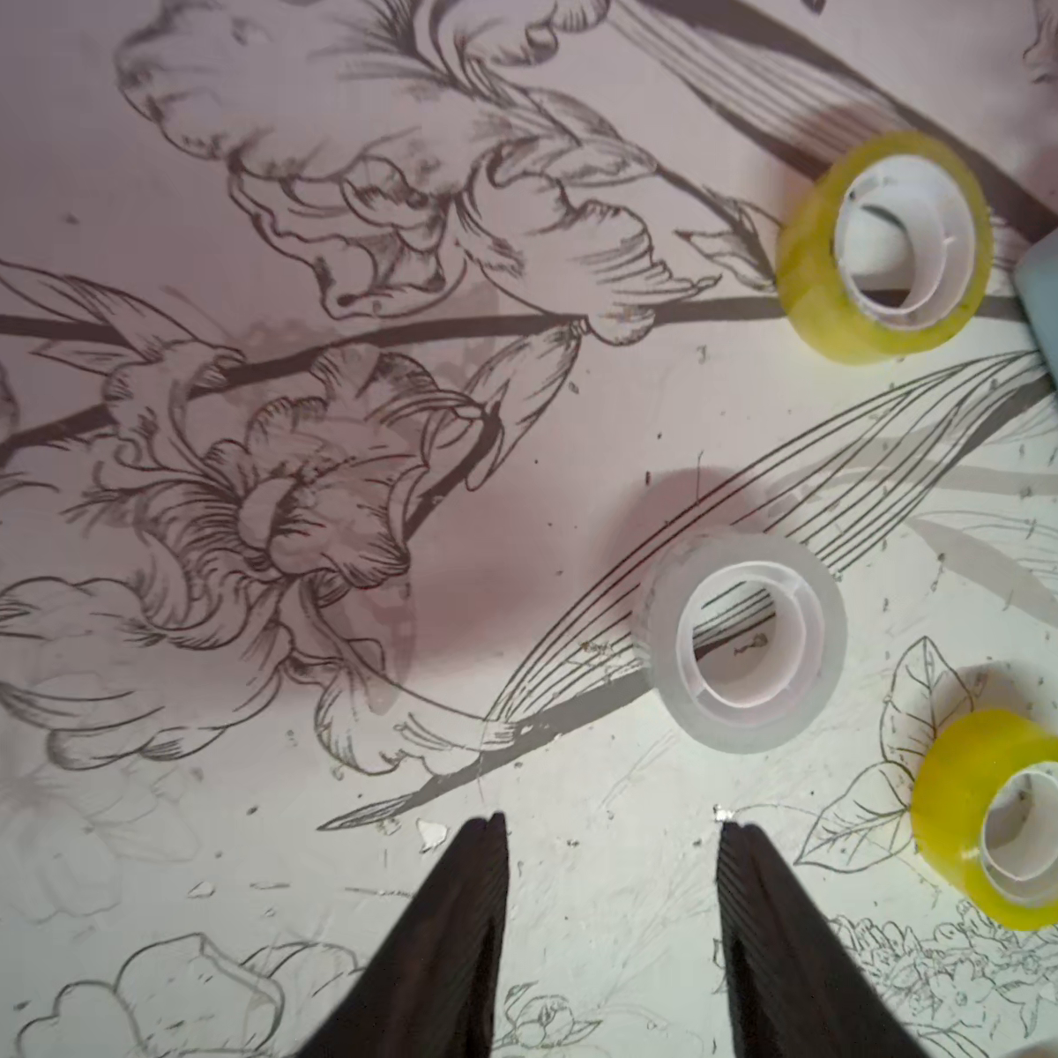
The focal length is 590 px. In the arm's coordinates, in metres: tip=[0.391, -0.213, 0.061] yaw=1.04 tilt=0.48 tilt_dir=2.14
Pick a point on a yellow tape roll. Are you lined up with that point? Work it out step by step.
Yellow tape roll: at (1046, 861)
Going straight down, the gripper lands at: (570, 732)
Gap right in the image ≈ 0.128 m
Gap up in the image ≈ -0.041 m
Image right, in the arm's axes = (cos(yaw), sin(yaw)) = (cos(1.04), sin(1.04)) = (0.506, 0.862)
Image up, in the arm's axes = (-sin(yaw), cos(yaw)) = (-0.862, 0.506)
Move = gap right × image right + gap up × image up = 0.128 × (0.506, 0.862) + (-0.041) × (-0.862, 0.506) = (0.100, 0.090) m
Goal = tip + move = (0.391, -0.213) + (0.100, 0.090) = (0.491, -0.123) m
Distance to move = √(0.100² + 0.090²) = 0.135 m
Lined up (within 0.02 m)? 0.135 ≥ 0.02, so no
